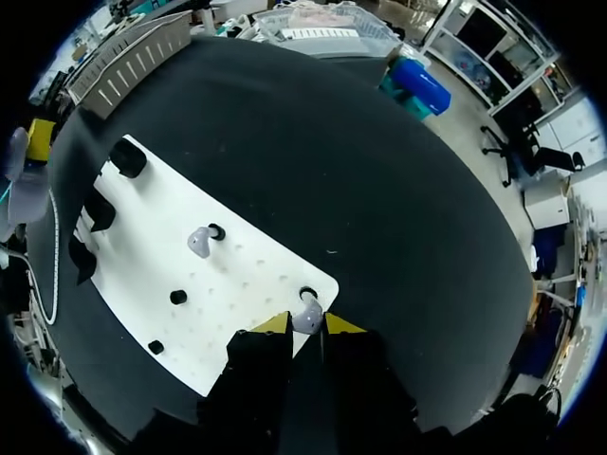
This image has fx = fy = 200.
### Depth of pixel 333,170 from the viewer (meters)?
0.167

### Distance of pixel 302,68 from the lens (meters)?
0.184

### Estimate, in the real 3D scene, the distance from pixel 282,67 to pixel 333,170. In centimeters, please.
16.4

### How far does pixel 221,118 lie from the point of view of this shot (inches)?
6.5

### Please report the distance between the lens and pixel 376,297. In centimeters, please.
15.6

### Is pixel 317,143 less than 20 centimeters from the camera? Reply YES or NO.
YES

